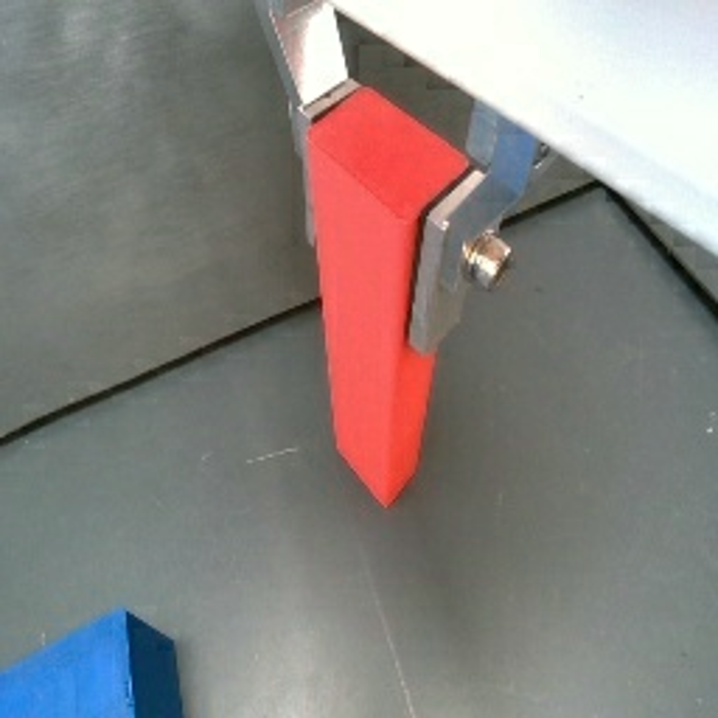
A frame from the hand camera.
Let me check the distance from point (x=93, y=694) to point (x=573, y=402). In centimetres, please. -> Around 25.3 centimetres
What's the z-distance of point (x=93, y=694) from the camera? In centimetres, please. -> Around 15.5 centimetres
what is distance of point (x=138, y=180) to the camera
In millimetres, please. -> Around 253 millimetres
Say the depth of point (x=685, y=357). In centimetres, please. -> Around 26.5 centimetres
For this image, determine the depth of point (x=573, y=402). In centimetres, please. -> Around 25.4 centimetres
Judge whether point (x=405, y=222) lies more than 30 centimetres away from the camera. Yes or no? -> No
